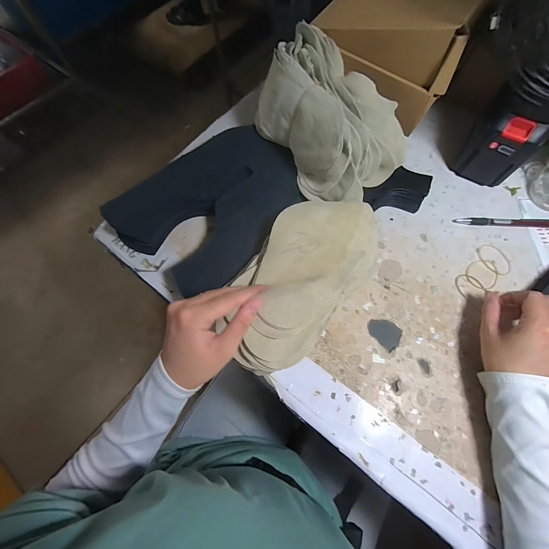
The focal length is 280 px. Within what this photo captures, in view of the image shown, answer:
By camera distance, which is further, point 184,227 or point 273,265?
point 184,227

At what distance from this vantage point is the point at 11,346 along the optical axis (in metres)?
1.388

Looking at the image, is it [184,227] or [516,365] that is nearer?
[516,365]

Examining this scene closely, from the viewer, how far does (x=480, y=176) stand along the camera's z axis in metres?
0.428

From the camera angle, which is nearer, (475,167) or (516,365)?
(516,365)

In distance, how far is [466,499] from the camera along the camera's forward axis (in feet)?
0.967

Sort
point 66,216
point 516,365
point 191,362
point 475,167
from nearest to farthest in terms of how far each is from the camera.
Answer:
point 191,362 → point 516,365 → point 475,167 → point 66,216

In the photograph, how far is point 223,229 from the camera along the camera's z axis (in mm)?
384

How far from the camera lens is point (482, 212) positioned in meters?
0.422

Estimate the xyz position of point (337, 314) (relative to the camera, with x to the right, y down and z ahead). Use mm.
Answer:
(84, 53, 371)

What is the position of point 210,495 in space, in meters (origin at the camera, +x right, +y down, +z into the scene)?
(-0.045, 0.156, 0.199)

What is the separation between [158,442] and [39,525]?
0.366 feet

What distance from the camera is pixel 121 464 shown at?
0.272 metres

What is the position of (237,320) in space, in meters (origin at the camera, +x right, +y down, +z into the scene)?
(-0.034, 0.041, 0.255)

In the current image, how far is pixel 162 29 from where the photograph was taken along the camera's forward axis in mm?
1788

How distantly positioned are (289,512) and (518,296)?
33.0 cm

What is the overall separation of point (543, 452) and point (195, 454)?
1.396 ft

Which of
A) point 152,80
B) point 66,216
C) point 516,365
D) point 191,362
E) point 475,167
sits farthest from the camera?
point 152,80

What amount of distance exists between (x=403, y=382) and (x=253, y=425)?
0.909ft

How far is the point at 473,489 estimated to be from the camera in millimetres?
298

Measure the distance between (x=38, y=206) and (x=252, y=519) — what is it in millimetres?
1835

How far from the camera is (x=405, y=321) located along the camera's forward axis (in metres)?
0.366

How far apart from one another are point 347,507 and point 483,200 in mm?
518
